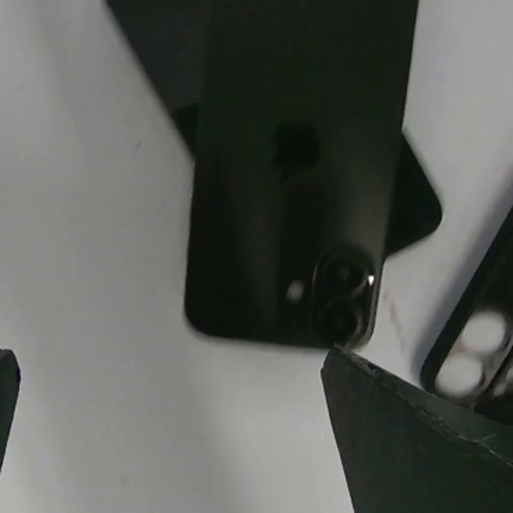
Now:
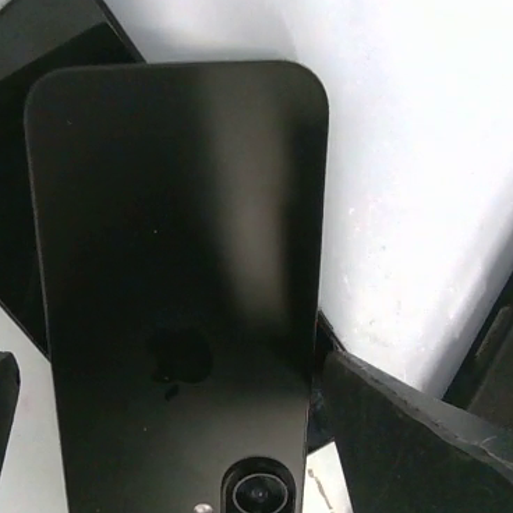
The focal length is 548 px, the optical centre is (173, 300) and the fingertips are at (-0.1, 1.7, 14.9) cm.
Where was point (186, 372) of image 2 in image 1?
[297, 162]
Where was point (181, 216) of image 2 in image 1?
[310, 36]
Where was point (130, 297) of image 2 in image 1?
[264, 95]
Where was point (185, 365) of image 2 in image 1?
[298, 152]
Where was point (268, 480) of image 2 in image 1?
[352, 264]
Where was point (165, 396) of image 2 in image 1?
[278, 181]
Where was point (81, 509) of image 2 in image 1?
[195, 285]
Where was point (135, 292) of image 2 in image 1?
[269, 91]
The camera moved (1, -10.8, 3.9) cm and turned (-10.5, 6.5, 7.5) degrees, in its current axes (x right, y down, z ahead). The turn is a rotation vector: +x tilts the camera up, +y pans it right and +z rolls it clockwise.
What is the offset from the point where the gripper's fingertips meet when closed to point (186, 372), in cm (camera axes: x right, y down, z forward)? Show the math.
Same point in image 1: (297, 162)
Lens distortion: small
With the camera's turn undone = (297, 162) rotated by (10.5, -6.5, -7.5) degrees = (213, 40)
Disparity in y = 40 - 372 = -332 px
Pixels from centre = 40 - 300 = -260 px
Depth = (focal length × move down - pixels from centre × move ahead) / disparity = (548 × (-10.8) - (-260) × 3.9) / (-332) = (-5918.4 - (-1014)) / (-332) = -4904.4 / (-332) = 14.8 cm
Right of the camera = (x - centre x) × depth / focal length = (186 - 173) × 14.8 / 548 = 0.4 cm
Down from the camera = (y - centre y) × depth / focal length = (372 - 300) × 14.8 / 548 = 1.9 cm
Offset = (right, down, depth) - fingertips = (0.4, 1.9, 14.8) - (-0.1, 1.7, 14.9) = (0.5, 0.2, -0.1) cm
Would closing now pinch that exact spot? yes
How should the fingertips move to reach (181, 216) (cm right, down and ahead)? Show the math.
Same point in image 1: (310, 36)
Lens distortion: small
With the camera's turn undone = (310, 36) rotated by (10.5, -6.5, -7.5) degrees = (212, -108)
Disparity in y = -108 - 216 = -324 px
Pixels from centre = -108 - 300 = -408 px
Depth = (focal length × move down - pixels from centre × move ahead) / disparity = (548 × (-10.8) - (-408) × 3.9) / (-324) = (-5918.4 - (-1591.2)) / (-324) = -4327.2 / (-324) = 13.4 cm
Right of the camera = (x - centre x) × depth / focal length = (181 - 173) × 13.4 / 548 = 0.2 cm
Down from the camera = (y - centre y) × depth / focal length = (216 - 300) × 13.4 / 548 = -2.1 cm
Offset = (right, down, depth) - fingertips = (0.2, -2.1, 13.4) - (-0.1, 1.7, 14.9) = (0.3, -3.8, -1.5) cm
Would closing now pinch that exact spot? no
